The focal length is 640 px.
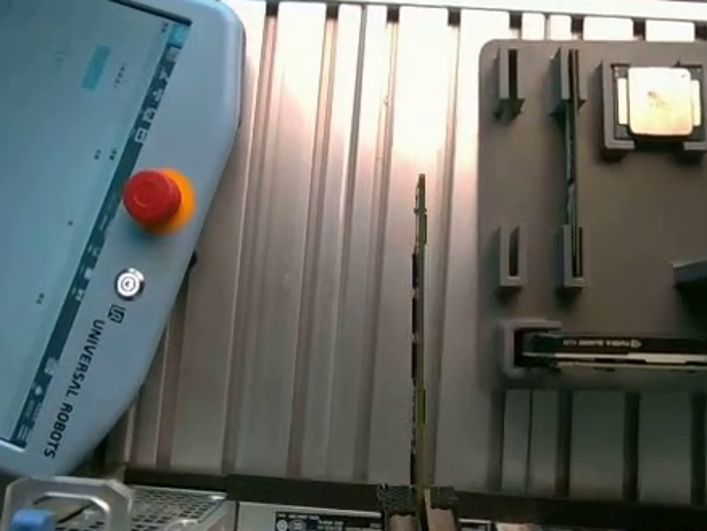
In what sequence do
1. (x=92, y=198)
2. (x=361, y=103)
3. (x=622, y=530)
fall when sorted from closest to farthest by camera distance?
(x=622, y=530) < (x=92, y=198) < (x=361, y=103)

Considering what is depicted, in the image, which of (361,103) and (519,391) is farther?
(361,103)

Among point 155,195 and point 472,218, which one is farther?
point 472,218

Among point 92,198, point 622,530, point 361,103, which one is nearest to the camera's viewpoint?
point 622,530

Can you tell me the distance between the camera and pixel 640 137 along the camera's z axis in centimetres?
36.9

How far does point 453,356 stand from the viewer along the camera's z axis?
1.244ft

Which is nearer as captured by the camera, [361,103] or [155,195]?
[155,195]

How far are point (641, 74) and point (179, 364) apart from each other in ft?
1.089

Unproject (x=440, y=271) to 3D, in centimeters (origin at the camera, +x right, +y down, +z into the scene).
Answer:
(5.3, 0.3, 38.6)

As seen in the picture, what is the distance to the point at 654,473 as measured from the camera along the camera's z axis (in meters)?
0.363

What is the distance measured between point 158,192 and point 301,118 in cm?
10.9

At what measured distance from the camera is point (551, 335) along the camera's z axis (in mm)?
306

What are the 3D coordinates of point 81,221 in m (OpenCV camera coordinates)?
(-0.157, -0.026, 0.375)

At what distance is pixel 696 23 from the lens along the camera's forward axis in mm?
396

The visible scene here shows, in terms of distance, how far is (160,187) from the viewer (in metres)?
0.345

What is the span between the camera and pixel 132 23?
0.382 metres

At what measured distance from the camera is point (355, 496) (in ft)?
1.189

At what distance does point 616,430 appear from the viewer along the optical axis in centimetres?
36.8

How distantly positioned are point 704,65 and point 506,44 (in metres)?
0.123

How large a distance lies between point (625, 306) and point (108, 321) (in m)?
0.299

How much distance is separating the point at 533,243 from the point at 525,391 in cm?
8.9

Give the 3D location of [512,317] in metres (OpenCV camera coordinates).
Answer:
(0.095, 0.031, 0.372)

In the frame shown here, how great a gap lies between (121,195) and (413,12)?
0.709ft
